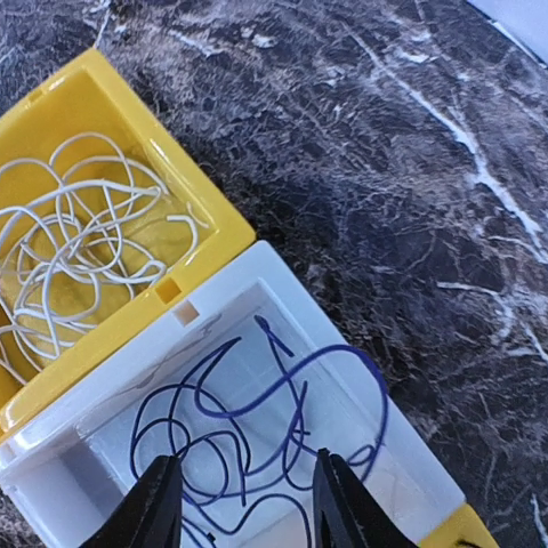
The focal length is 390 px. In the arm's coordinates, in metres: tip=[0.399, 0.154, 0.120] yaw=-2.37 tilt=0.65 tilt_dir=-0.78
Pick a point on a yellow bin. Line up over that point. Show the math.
Yellow bin: at (86, 97)
Spot straight below the gripper: (251, 417)
Error right in the image ≈ -0.075 m
Error up in the image ≈ 0.144 m
Image right, in the arm's axes = (cos(yaw), sin(yaw)) = (cos(-2.37), sin(-2.37)) = (-0.717, -0.697)
Image up, in the arm's axes = (-sin(yaw), cos(yaw)) = (0.697, -0.717)
Move = error right · image right + error up · image up = -0.075 · (-0.717, -0.697) + 0.144 · (0.697, -0.717) = (0.154, -0.051) m
Goal = tip + move = (0.399, 0.154) + (0.154, -0.051) = (0.553, 0.103) m
Distance to move = √(0.154² + (-0.051)²) = 0.162 m
Lined up already (within 0.02 m)? 0.162 ≥ 0.02, so no
